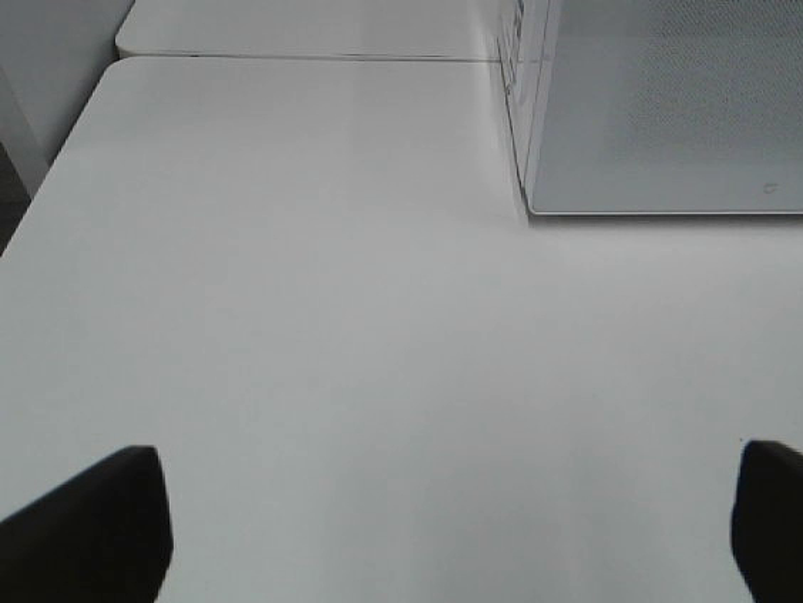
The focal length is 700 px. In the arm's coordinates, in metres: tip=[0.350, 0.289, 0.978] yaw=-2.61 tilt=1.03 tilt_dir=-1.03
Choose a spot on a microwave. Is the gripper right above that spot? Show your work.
Microwave: pixel (649, 106)
Spot straight below the gripper: below the picture
Error right in the picture ≈ 0.126 m
Error up in the picture ≈ 0.325 m
Picture right, in the arm's axes = (cos(yaw), sin(yaw)) = (cos(-2.61), sin(-2.61)) = (-0.862, -0.507)
Picture up, in the arm's axes = (-sin(yaw), cos(yaw)) = (0.507, -0.862)
Move = error right × picture right + error up × picture up = 0.126 × (-0.862, -0.507) + 0.325 × (0.507, -0.862) = (0.056, -0.344) m
New position = tip + move = (0.350, 0.289) + (0.056, -0.344) = (0.406, -0.055) m
Distance to move = √(0.056² + (-0.344)²) = 0.349 m
Lined up (within 0.02 m)? 0.349 ≥ 0.02, so no
